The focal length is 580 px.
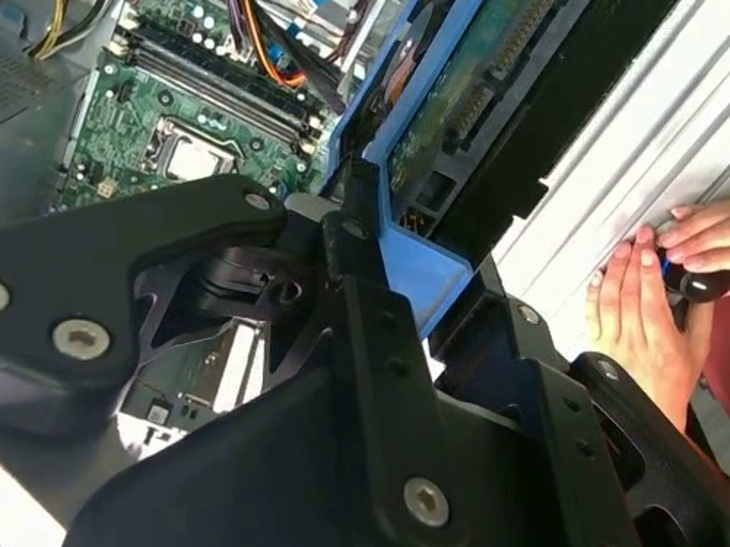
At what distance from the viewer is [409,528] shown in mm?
62

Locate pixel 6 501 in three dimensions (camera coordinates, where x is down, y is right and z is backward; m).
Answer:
(0.025, -0.040, -0.065)

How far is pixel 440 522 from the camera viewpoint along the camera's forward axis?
65 millimetres

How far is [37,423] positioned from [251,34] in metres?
0.337

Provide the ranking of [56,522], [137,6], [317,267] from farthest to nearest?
[137,6] → [317,267] → [56,522]

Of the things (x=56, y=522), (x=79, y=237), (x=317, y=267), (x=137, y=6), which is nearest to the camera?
(x=56, y=522)

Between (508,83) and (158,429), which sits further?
(158,429)

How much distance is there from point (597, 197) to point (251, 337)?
0.333m

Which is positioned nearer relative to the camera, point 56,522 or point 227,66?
point 56,522

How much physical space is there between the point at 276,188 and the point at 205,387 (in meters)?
0.166

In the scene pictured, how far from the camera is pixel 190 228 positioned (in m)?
0.096

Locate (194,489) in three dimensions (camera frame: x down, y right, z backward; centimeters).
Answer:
(2.4, -1.9, -6.4)

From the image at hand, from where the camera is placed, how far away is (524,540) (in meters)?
0.077

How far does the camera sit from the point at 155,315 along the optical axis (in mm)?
98

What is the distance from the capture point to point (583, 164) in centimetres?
47.8

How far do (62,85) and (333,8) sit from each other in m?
0.199

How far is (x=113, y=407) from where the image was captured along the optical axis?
0.070 metres

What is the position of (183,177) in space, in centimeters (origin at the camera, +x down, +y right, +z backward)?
(-7.7, -14.6, -46.2)

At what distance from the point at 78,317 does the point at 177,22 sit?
1.278 feet

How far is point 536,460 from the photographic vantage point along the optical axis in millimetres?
87

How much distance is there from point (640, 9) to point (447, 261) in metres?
0.064

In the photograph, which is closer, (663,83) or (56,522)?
(56,522)

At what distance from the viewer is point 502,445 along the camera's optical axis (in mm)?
91
